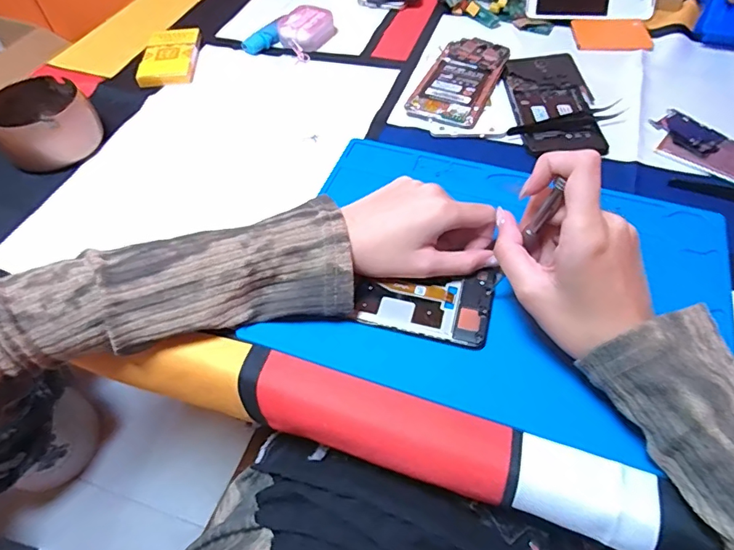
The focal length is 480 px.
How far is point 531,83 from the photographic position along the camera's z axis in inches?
19.62

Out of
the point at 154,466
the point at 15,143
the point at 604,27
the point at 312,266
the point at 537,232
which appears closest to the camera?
the point at 537,232

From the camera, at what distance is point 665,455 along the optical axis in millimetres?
255

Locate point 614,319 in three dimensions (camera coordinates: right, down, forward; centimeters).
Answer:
(13.5, 2.4, 26.4)

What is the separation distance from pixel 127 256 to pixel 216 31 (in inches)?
15.83

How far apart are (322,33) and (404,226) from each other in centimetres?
35.1

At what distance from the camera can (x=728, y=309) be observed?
1.107ft

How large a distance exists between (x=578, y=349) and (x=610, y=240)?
66 millimetres

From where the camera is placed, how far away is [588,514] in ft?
0.890

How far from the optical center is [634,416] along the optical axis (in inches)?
10.34

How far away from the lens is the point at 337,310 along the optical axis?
32.6cm

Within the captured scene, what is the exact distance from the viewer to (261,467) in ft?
1.321

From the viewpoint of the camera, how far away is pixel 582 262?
0.254 metres

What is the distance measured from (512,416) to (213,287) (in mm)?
209

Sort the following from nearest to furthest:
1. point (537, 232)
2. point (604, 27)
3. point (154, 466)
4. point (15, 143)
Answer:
point (537, 232) → point (15, 143) → point (604, 27) → point (154, 466)

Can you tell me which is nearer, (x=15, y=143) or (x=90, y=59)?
(x=15, y=143)

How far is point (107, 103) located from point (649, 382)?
0.567 meters

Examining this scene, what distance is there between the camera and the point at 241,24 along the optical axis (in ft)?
2.071

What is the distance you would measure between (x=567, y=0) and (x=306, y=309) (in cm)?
52.1

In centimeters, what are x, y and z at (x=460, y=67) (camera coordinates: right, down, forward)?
(10.0, -22.1, 51.5)

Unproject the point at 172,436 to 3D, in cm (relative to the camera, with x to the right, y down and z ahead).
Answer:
(-43.0, 35.8, 107.1)

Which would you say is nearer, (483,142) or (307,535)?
(307,535)

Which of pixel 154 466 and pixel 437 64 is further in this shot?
pixel 154 466
